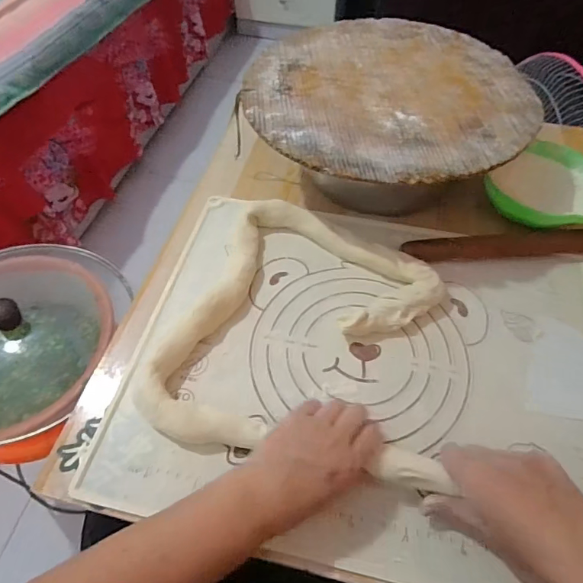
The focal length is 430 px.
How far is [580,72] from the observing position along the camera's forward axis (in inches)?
31.37

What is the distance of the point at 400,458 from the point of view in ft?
1.247

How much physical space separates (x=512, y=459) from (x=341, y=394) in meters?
0.164

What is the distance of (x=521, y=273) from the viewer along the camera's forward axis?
533 mm

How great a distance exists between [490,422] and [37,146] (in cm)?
106.2

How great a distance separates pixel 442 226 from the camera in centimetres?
58.6

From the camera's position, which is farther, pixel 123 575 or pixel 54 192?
pixel 54 192

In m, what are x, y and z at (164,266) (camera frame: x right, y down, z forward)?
(-0.160, -0.031, 0.542)

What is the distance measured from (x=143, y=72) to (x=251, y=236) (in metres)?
1.047

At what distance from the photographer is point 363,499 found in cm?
38.6

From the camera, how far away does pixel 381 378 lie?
17.79 inches

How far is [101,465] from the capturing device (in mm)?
408

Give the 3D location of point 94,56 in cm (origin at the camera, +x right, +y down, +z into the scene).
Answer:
(-50.8, -60.6, 110.9)

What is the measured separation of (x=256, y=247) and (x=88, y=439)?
28.3 centimetres

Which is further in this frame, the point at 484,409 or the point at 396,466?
the point at 484,409

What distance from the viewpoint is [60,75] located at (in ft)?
3.318

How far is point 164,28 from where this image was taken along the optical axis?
137.5 centimetres

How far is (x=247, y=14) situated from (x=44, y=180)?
128.7cm

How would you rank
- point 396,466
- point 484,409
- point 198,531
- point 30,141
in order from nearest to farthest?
point 198,531 → point 396,466 → point 484,409 → point 30,141

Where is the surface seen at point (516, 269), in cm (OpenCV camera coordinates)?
(28.2, -2.7, 53.8)

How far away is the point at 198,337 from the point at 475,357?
0.997 feet

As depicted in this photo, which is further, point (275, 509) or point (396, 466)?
point (396, 466)

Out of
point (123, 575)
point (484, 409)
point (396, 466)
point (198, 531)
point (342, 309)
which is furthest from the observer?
point (342, 309)
